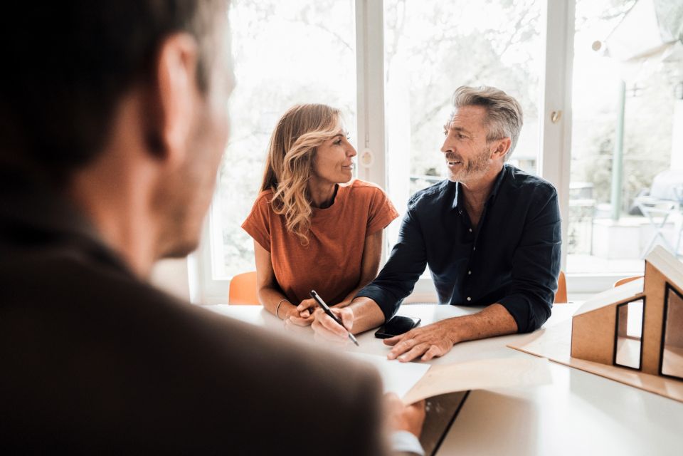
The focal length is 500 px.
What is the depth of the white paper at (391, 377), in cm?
104.2
